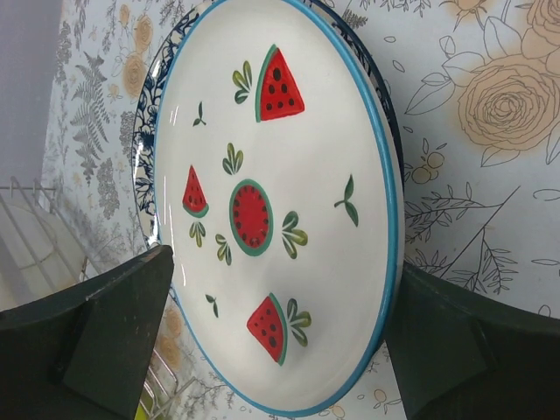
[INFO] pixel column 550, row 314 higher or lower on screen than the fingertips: lower
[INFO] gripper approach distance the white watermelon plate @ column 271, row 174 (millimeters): 45
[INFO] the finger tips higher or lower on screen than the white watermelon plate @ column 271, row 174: lower
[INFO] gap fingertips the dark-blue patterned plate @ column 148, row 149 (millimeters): 158
